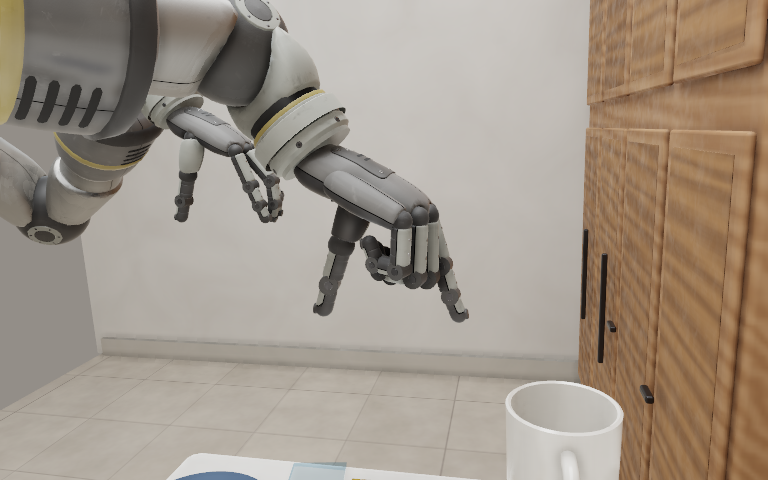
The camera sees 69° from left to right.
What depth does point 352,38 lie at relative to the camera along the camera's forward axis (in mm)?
2276

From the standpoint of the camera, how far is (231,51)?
32.9 centimetres

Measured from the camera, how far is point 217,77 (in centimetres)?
33.7

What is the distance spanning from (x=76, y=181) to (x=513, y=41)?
184.2 cm

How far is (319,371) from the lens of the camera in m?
2.54

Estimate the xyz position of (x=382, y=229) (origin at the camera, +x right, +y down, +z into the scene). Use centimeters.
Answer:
(-0.6, -4.5, 240.9)

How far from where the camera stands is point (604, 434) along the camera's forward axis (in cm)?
38.9

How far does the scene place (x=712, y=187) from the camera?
79.7 centimetres

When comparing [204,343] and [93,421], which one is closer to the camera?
[93,421]

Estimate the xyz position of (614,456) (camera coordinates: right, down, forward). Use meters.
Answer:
(0.166, 0.156, 0.401)

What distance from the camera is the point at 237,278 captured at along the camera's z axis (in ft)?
8.55

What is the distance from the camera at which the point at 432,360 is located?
8.046 feet

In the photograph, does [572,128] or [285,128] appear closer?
[285,128]

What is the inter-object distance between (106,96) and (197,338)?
8.604 ft

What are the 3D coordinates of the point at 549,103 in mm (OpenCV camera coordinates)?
(644, -531, 2165)

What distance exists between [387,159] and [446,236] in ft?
1.34

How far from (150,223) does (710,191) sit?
242.7 cm

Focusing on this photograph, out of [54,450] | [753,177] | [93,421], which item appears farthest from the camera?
[93,421]

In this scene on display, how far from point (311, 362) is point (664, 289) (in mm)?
1832

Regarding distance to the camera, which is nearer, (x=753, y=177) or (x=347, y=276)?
(x=753, y=177)

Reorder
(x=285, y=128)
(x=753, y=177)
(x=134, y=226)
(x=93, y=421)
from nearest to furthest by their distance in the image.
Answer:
(x=285, y=128), (x=753, y=177), (x=93, y=421), (x=134, y=226)

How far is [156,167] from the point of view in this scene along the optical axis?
258.0 centimetres

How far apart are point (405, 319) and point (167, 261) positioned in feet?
3.86
